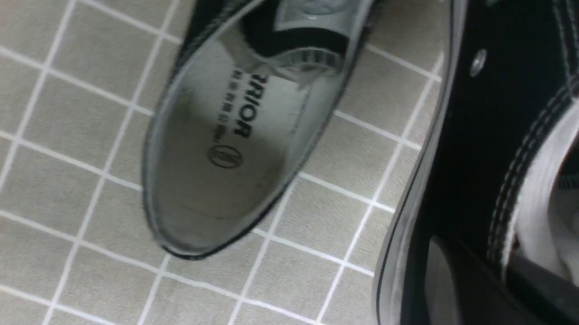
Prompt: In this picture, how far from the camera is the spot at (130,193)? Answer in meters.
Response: Roughly 0.226 metres.

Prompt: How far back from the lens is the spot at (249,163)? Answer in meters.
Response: Roughly 0.221 metres.

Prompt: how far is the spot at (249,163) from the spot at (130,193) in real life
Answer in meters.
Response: roughly 0.068 metres

